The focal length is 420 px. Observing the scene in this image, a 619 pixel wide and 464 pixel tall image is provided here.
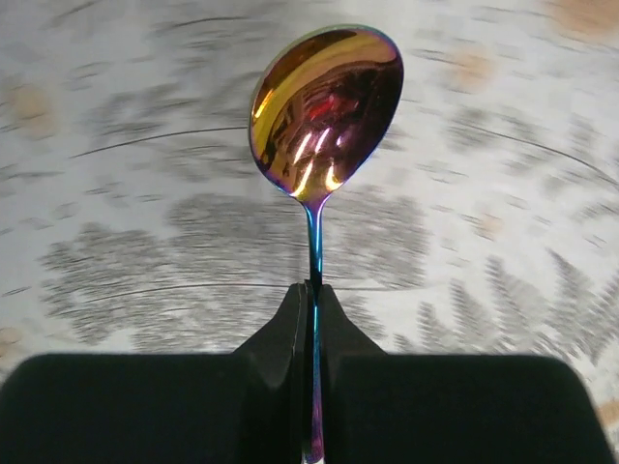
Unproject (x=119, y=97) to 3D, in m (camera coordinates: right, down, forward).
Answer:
(-0.060, -0.042, 0.132)

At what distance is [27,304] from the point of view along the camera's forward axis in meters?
0.162

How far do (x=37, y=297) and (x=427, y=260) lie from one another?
15.8 cm

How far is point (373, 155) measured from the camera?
0.503 ft

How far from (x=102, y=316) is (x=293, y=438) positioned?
139 mm

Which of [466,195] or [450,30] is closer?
[450,30]

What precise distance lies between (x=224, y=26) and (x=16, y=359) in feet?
0.513

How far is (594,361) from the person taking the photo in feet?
0.760

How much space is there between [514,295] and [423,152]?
0.093 metres

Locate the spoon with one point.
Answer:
(326,106)

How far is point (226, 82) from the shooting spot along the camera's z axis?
135 millimetres

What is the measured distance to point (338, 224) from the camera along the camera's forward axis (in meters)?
0.165

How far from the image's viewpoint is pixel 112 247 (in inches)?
6.13

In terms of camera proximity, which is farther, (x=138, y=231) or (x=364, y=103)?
(x=138, y=231)

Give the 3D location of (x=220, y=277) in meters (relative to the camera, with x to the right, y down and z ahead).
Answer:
(-0.036, 0.019, 0.169)

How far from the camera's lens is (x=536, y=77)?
0.148 meters

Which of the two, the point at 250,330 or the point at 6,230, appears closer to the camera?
the point at 6,230

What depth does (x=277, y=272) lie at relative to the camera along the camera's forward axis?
0.562 feet
